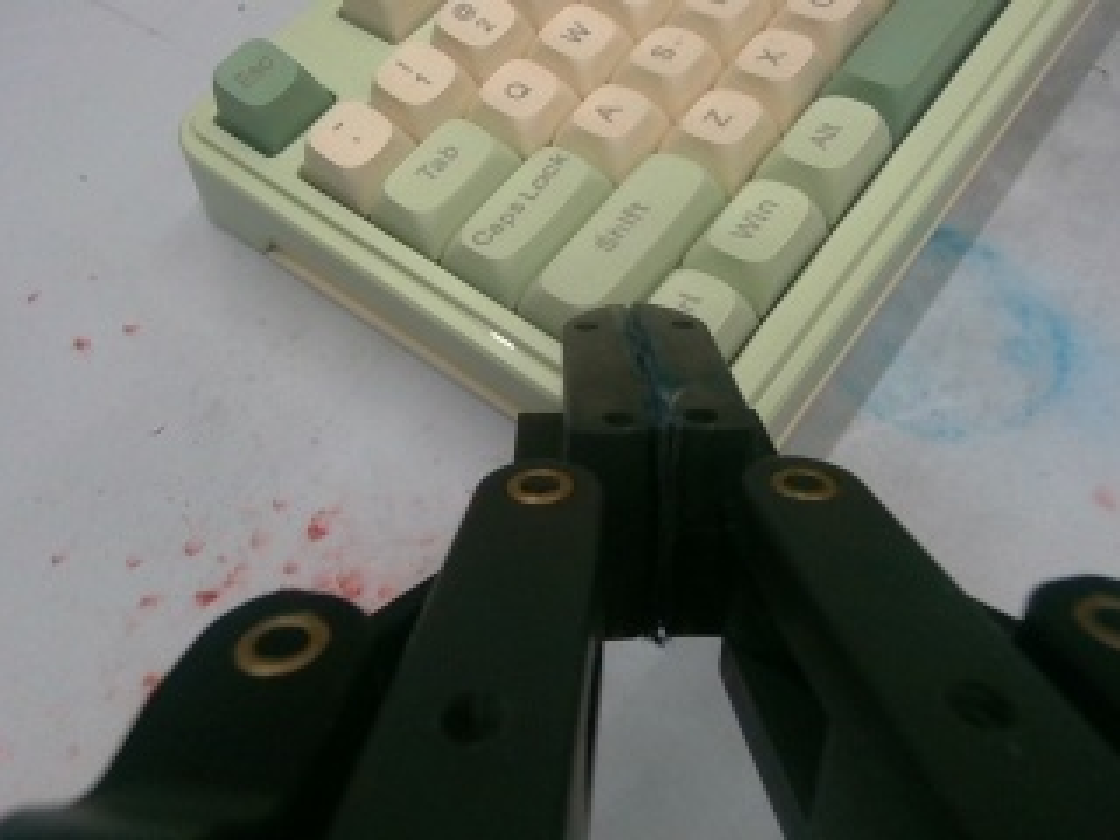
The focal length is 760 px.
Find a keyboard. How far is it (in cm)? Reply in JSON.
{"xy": [509, 166], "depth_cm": 14.6}
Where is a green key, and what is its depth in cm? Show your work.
Location: (271, 96)
Edges: (232, 132), (296, 62)
Span in the image = sqrt((296 - 232)^2 + (132 - 62)^2) = 95 px
Actual span ≈ 1.9 cm
Depth = focal length * actual span / span in the image = 760 * 1.9 / 95 = 15.2 cm
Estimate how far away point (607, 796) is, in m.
0.12
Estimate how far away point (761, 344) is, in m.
0.13
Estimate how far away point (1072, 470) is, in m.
0.13
